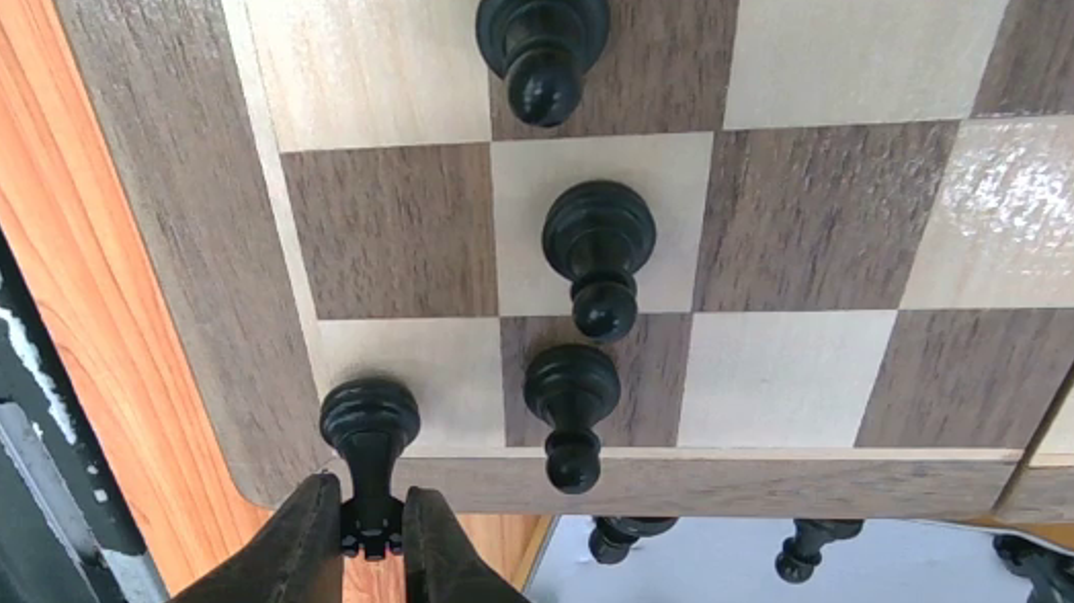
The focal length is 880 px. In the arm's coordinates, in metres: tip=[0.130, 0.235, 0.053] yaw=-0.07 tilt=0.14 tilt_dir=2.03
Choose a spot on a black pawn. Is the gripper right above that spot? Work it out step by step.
Black pawn: pixel (570, 376)
Going straight down, the gripper lands at: (382, 426)
Offset right in the image ≈ 0.032 m
Offset up in the image ≈ 0.020 m
Image right, in the arm's axes = (cos(yaw), sin(yaw)) = (cos(-0.07), sin(-0.07)) = (0.998, -0.070)
Image up, in the arm's axes = (-sin(yaw), cos(yaw)) = (0.070, 0.998)
Move = offset right · image right + offset up · image up = 0.032 · (0.998, -0.070) + 0.020 · (0.070, 0.998) = (0.033, 0.018) m
Goal = tip + move = (0.130, 0.235) + (0.033, 0.018) = (0.163, 0.253) m
Distance to move = √(0.033² + 0.018²) = 0.038 m
Lined up (within 0.02 m)? 0.038 ≥ 0.02, so no
